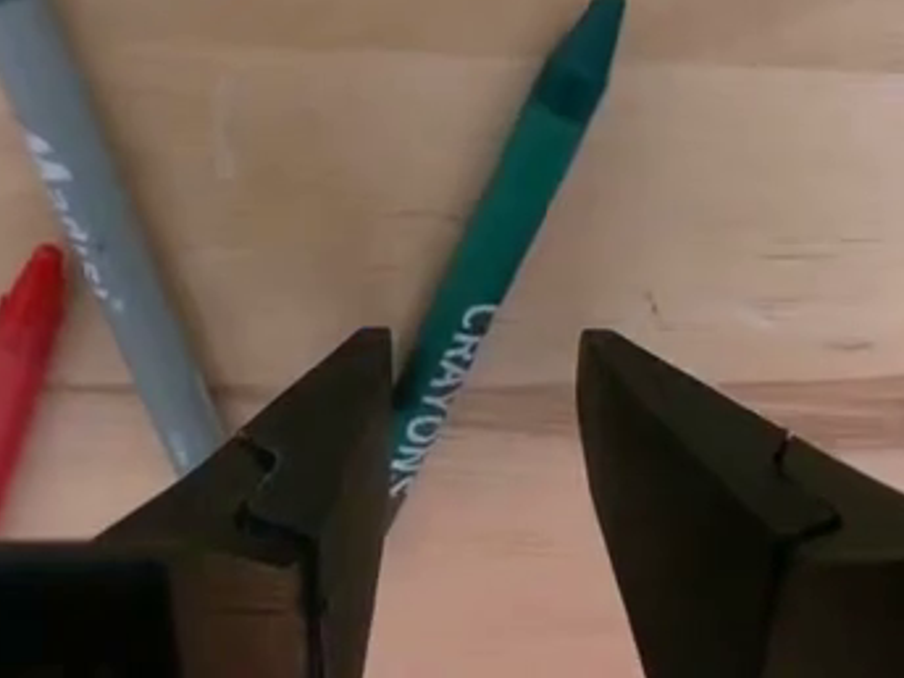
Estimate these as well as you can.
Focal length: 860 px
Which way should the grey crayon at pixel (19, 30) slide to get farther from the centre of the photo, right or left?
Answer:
left
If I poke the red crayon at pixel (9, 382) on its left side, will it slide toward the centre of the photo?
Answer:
yes
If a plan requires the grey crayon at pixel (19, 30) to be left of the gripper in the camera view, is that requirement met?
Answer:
yes
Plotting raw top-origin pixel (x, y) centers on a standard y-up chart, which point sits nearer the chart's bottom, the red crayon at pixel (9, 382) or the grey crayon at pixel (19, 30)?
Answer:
the grey crayon
